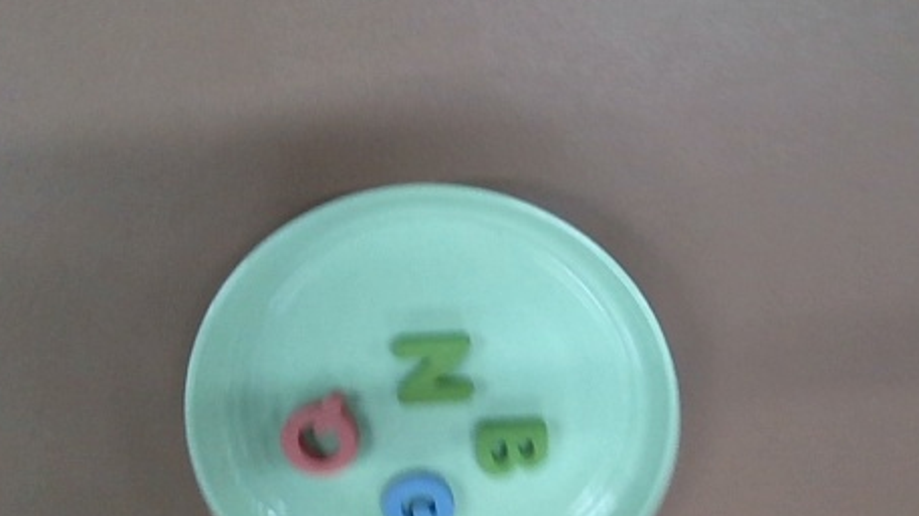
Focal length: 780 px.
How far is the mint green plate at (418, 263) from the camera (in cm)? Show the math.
Actual size ≈ 19.6 cm
Opposite edges: (186, 411), (678, 411)
Size in pixels = 678 - 186 = 492 px
Distance = focal length × actual size / size in pixels = 780 × 19.6 / 492 = 31.1 cm
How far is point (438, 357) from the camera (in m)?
0.326
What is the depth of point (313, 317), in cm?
31.7
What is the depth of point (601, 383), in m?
0.335
